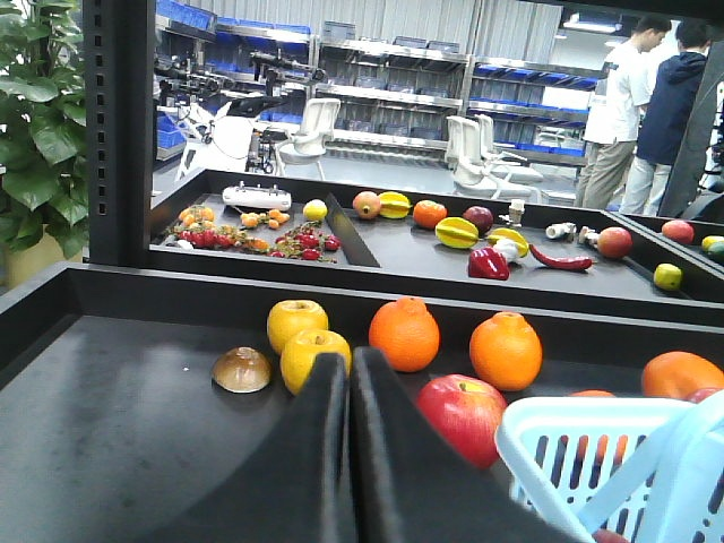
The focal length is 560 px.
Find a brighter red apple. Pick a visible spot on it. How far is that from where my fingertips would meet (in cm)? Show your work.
Where the fingertips would meet: pixel (349, 384), depth ≈ 12.0 cm
Brighter red apple: pixel (614, 240), depth ≈ 130.4 cm
Ahead = object depth - fingertip depth = 130.4 - 12.0 = 118.4 cm
Right of the fingertips ≈ 61.8 cm
Down from the fingertips ≈ -4.1 cm
Straight-line distance = sqrt(ahead^2 + right^2 + down^2) = sqrt(118.4^2 + 61.8^2 + (-4.1)^2) = 133.6 cm
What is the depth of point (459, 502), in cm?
6.5
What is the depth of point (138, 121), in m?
0.76
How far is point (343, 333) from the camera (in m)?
0.78
